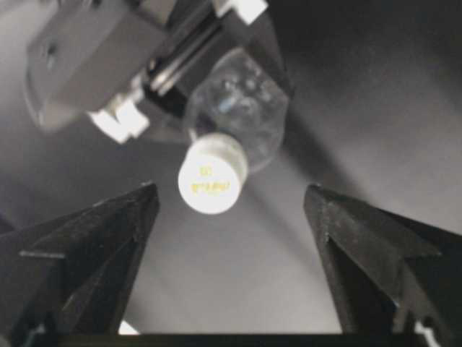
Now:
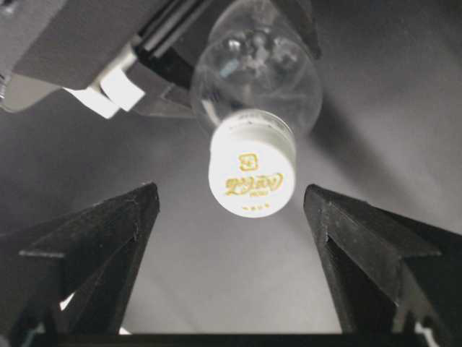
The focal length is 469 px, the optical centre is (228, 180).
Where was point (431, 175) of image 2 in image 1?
[401, 203]
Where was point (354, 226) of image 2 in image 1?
on the gripper
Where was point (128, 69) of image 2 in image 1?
[138, 103]
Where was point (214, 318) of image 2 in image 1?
[210, 322]
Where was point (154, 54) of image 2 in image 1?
[160, 92]
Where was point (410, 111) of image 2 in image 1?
[381, 147]
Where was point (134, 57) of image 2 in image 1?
[144, 94]
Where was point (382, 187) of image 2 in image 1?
hidden
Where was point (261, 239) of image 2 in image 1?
[253, 252]
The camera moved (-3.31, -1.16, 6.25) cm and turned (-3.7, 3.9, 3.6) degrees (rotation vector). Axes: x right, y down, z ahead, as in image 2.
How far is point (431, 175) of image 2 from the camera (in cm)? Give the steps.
Same point in image 1: (401, 203)
Lens distortion: small
Corrected for the turn = (401, 203) rotated by (3.7, -3.9, -3.6) degrees = (366, 163)
Disparity in x = 366 - 431 = -65 px
Pixels from centre = 366 - 228 = 138 px
Depth = (focal length × move right - pixels from centre × move ahead) / disparity = (469 × (-3.31) - 138 × 6.25) / (-65) = (-1552.39 - 862.5) / (-65) = -2414.89 / (-65) = 37.2 cm
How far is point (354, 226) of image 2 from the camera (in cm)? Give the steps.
Same point in image 1: it moves with the camera, so can't triangulate
Depth ≈ 11.7 cm
